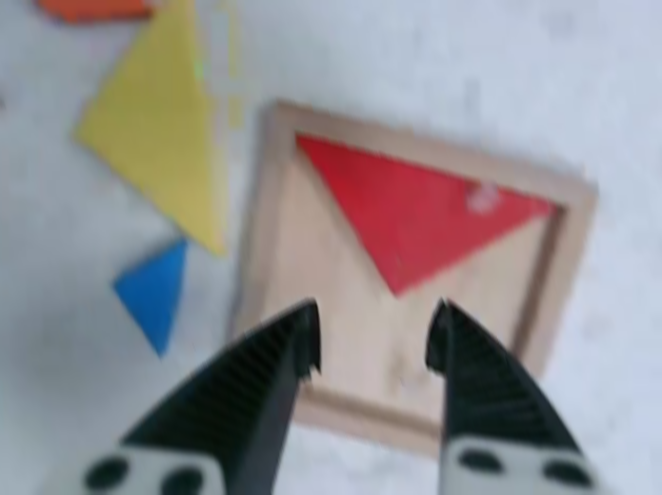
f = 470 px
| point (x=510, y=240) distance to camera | 6.7 inches |
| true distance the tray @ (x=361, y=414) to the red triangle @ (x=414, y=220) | 3.3 inches |
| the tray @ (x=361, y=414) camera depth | 7.6 inches |
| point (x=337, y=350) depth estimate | 7.4 inches |
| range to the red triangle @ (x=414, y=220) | 6.7 inches |
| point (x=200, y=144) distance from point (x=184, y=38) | 1.4 inches |
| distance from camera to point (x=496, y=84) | 6.5 inches |
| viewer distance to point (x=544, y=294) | 6.9 inches |
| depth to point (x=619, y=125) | 6.6 inches |
